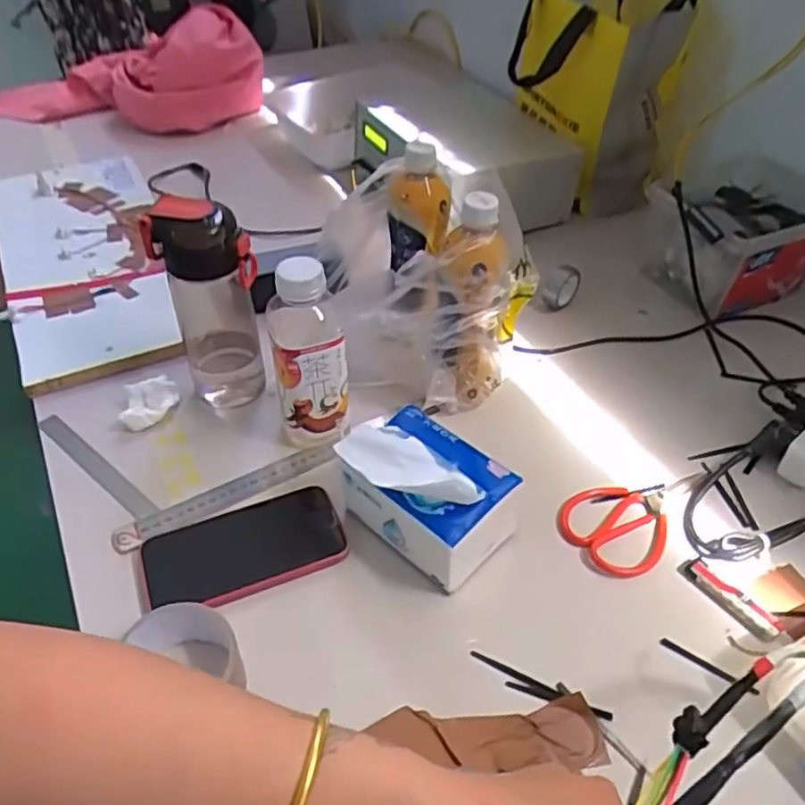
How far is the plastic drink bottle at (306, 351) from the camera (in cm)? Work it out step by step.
Endpoints: (294, 256), (324, 443)
True size ≈ 17.1 cm
Size in the image = √((324 - 294)² + (443 - 256)²) = 189 px
Focal length ≈ 680 px
Distance = focal length × true size / size in the image = 680 × 17.1 / 189 = 61.5 cm
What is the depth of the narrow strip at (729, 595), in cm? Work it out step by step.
Endpoints: (684, 562), (778, 637)
True size ≈ 9.6 cm
Size in the image = √((778 - 684)² + (637 - 562)²) = 120 px
Distance = focal length × true size / size in the image = 680 × 9.6 / 120 = 54.4 cm
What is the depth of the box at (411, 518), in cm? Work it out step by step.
Endpoints: (371, 423), (510, 537)
True size ≈ 14.8 cm
Size in the image = √((510 - 371)² + (537 - 423)²) = 180 px
Distance = focal length × true size / size in the image = 680 × 14.8 / 180 = 55.9 cm
